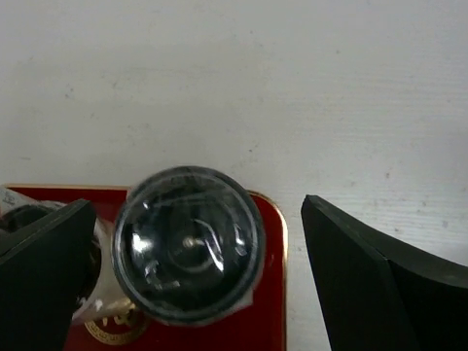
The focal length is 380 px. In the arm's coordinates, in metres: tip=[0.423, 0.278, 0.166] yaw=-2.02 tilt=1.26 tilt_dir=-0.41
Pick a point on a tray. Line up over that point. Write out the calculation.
Tray: at (128, 350)
Going straight down, the gripper lands at: (199, 210)
Error right in the picture ≈ -0.072 m
Error up in the picture ≈ -0.062 m
Picture right, in the arm's axes = (cos(yaw), sin(yaw)) = (cos(-2.02), sin(-2.02)) = (-0.434, -0.901)
Picture up, in the arm's axes = (-sin(yaw), cos(yaw)) = (0.901, -0.434)
Move = error right × picture right + error up × picture up = -0.072 × (-0.434, -0.901) + (-0.062) × (0.901, -0.434) = (-0.025, 0.092) m
Goal = tip + move = (0.423, 0.278) + (-0.025, 0.092) = (0.398, 0.370) m
Distance to move = √((-0.025)² + 0.092²) = 0.095 m
Lined up before the move (within 0.02 m)? 0.095 ≥ 0.02, so no
